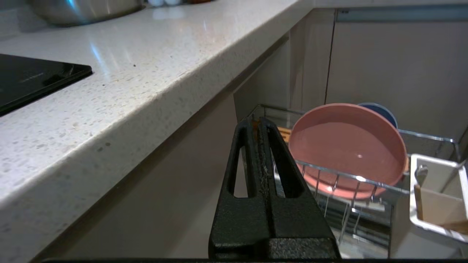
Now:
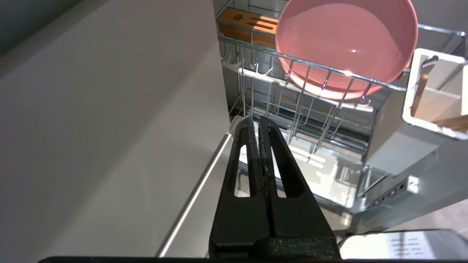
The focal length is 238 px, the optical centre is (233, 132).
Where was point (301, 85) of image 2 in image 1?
[314, 185]
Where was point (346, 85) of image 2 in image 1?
[354, 185]
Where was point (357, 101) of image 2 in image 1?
[367, 200]
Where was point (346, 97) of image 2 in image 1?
[356, 196]
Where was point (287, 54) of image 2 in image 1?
[299, 160]
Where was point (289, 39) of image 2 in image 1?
[299, 148]
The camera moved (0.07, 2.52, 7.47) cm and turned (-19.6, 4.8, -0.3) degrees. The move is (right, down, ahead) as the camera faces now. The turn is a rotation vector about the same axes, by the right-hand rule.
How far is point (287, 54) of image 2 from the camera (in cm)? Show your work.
Match in image 1: (299, 160)
Lens distortion: small
Without the rotation = (299, 160) rotated by (19.6, -4.8, 0.3) degrees = (279, 78)
Shift in y = 78 − 54 = 24 px
Pixels from centre = 78 − 132 = -54 px
Depth = (focal length × move down − pixels from centre × move ahead) / shift = (238 × 2.52 − (-54) × 7.47) / 24 = (599.76 − (-403.38)) / 24 = 1003.14 / 24 = 41.8 cm
